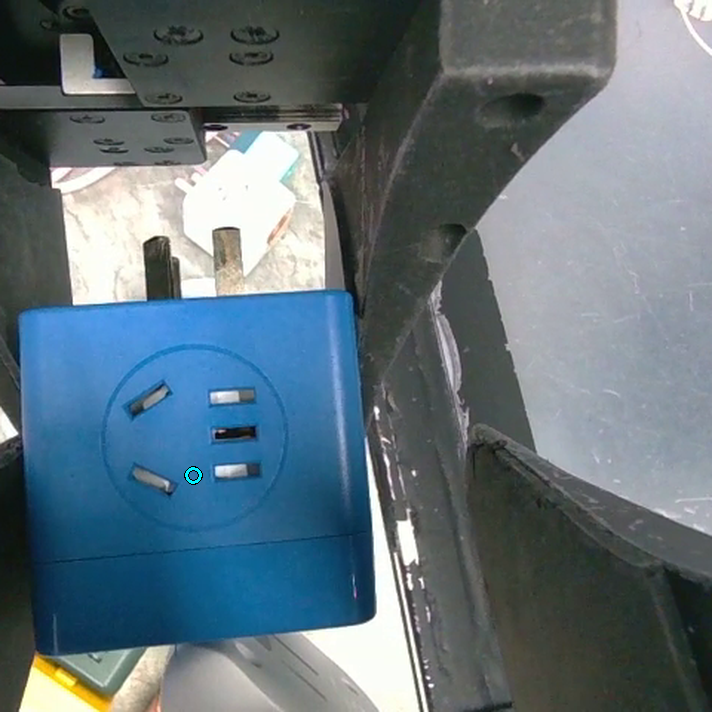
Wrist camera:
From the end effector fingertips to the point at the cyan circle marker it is 1.8 inches.
